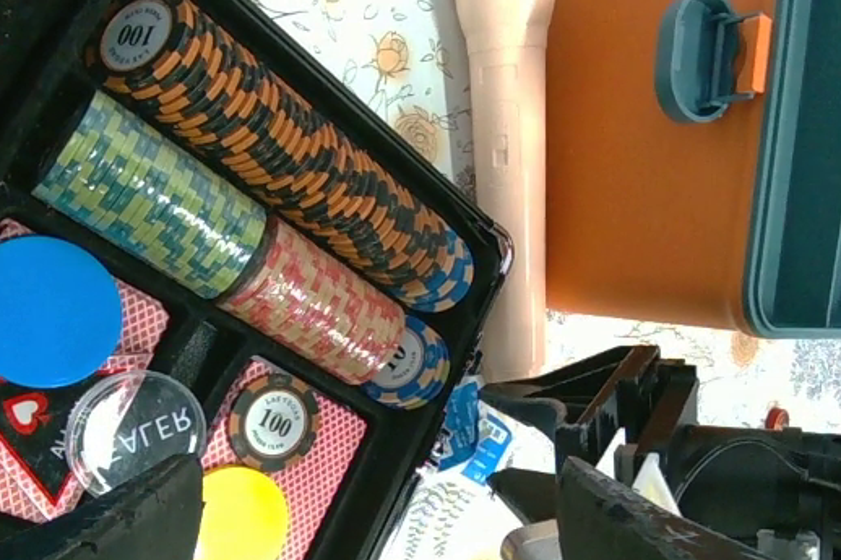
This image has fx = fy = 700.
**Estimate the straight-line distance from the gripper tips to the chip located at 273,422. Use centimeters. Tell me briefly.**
The gap from the gripper tips to the chip located at 273,422 is around 13.9 centimeters.

